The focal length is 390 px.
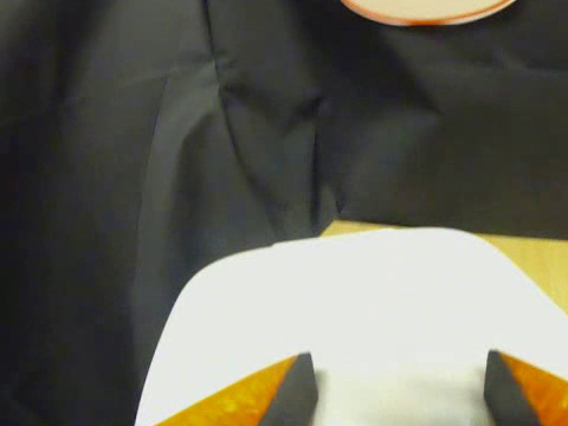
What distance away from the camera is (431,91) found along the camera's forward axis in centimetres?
48.0

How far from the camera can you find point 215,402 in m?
0.119

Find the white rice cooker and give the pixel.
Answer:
(398, 308)

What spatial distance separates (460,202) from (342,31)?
0.379m

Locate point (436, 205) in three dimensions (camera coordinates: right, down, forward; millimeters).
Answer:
(260, -15, 611)

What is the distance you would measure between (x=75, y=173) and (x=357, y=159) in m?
0.501

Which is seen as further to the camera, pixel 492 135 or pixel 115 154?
pixel 115 154

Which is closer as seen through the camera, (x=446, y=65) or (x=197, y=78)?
(x=446, y=65)

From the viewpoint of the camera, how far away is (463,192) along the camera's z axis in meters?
0.562

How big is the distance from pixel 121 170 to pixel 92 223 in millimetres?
108

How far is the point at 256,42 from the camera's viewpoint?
0.628 metres

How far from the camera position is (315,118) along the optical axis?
2.334 feet

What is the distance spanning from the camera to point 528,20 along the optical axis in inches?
13.25

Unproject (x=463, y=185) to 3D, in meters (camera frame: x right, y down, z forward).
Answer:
(0.284, -0.051, 0.554)

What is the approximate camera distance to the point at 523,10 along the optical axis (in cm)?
33.2

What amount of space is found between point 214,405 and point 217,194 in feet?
1.985

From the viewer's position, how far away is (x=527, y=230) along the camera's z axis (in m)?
0.547

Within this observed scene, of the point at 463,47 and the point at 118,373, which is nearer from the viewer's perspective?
the point at 463,47
